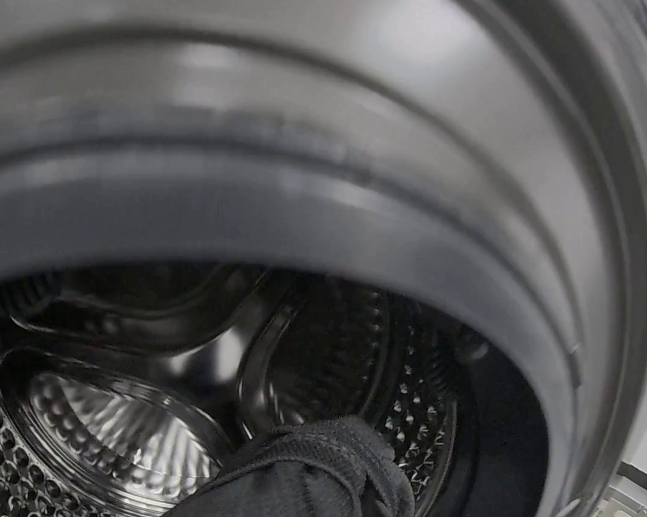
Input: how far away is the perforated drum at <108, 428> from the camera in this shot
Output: approximately 11.2in
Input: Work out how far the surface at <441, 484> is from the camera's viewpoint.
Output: approximately 6.6in
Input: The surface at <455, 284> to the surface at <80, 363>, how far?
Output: approximately 15.0in
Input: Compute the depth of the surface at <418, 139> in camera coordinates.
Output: approximately 2.6in
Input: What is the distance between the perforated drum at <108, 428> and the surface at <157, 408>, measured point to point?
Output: approximately 2.6in
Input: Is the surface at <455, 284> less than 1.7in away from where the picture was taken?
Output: nope
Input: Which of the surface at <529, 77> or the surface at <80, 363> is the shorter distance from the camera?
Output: the surface at <529, 77>
